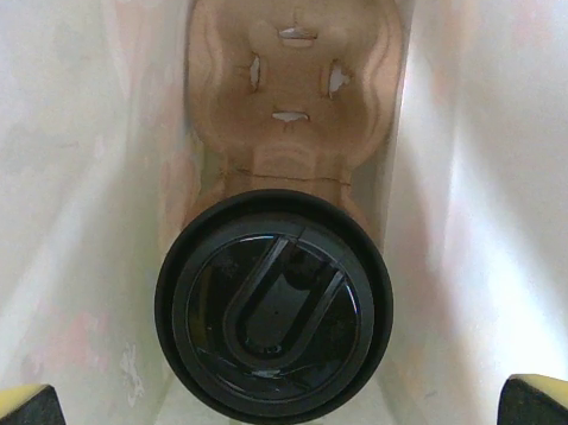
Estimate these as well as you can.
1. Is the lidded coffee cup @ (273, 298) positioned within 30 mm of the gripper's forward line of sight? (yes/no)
Yes.
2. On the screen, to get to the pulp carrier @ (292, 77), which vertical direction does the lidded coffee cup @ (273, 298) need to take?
Up.
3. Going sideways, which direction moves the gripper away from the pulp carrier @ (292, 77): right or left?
Left.
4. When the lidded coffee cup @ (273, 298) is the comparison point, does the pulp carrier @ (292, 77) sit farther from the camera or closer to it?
Farther.
